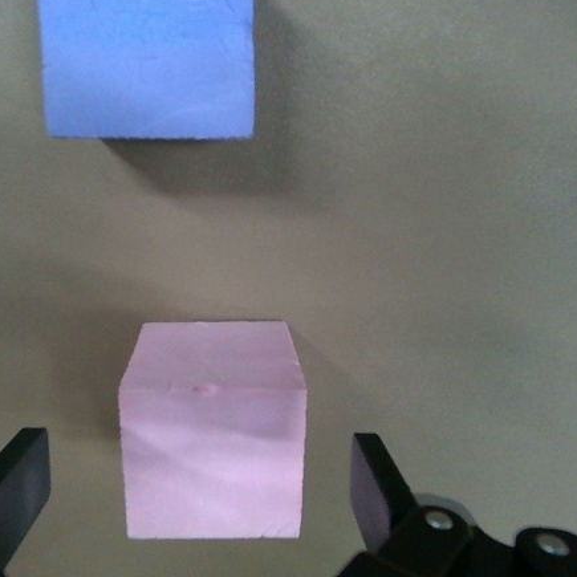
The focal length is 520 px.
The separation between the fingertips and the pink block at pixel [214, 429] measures 1.4cm.
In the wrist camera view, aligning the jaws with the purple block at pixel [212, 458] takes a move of 0.4cm right and 0.2cm up.
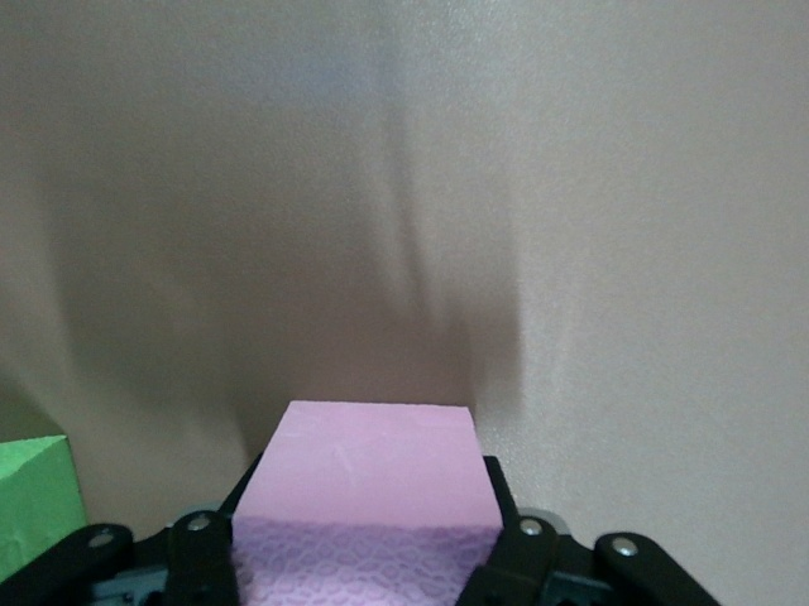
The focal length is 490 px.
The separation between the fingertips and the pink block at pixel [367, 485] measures 4.5cm.
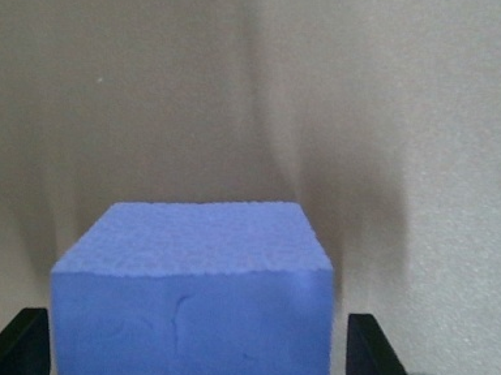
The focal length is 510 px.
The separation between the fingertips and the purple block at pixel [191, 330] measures 6.5cm.
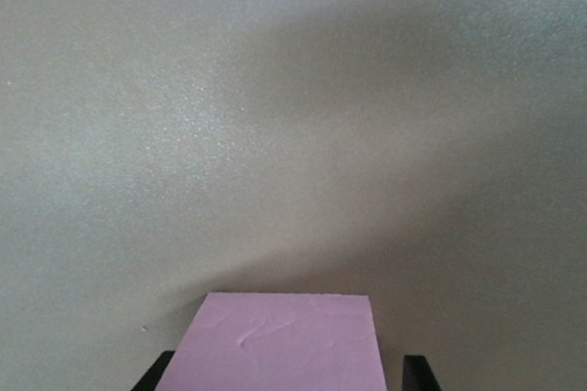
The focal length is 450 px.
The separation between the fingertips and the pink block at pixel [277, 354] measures 4.0cm.
